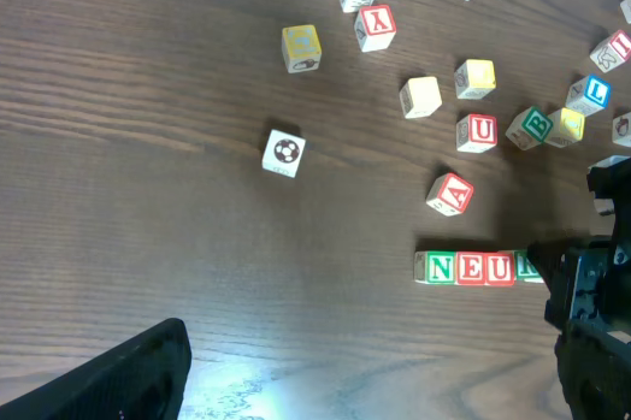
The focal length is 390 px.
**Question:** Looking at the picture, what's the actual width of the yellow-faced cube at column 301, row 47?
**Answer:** 3.4 cm

